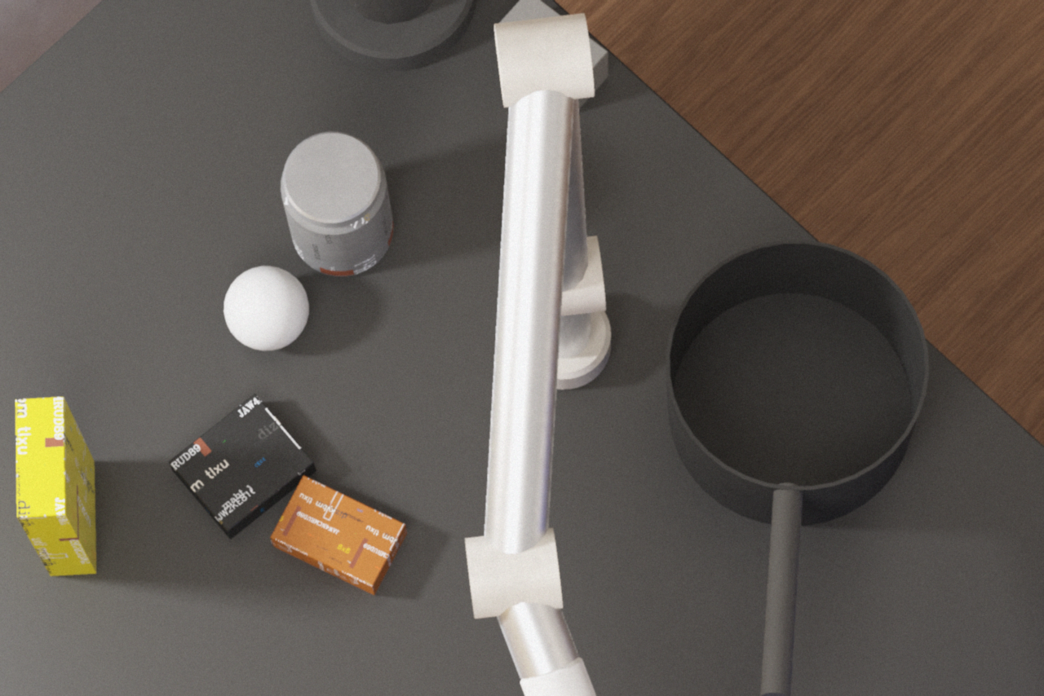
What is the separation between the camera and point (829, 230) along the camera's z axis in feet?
12.374

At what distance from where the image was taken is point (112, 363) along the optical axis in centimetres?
307.3

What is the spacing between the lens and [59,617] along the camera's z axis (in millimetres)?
3010

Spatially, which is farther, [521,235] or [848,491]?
[848,491]

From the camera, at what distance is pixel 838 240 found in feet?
12.362

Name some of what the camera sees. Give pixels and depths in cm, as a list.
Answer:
- ball (266,308): 301.5 cm
- jar (337,204): 297.5 cm

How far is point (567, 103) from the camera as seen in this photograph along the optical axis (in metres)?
2.618

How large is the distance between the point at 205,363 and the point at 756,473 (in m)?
0.446

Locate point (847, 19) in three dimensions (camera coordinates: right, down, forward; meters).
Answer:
(0.323, -0.327, 3.839)

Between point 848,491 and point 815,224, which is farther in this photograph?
point 815,224

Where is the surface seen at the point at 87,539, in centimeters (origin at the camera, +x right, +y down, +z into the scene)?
(-33.4, 14.8, 297.6)

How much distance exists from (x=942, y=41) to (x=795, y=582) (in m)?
1.086

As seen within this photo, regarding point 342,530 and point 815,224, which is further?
point 815,224

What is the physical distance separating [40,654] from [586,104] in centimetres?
62.2

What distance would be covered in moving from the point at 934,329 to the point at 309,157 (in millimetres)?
947

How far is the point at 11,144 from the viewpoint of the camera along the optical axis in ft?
10.275

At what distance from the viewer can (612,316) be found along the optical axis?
3.074m

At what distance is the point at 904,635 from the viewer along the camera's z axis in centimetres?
298.9
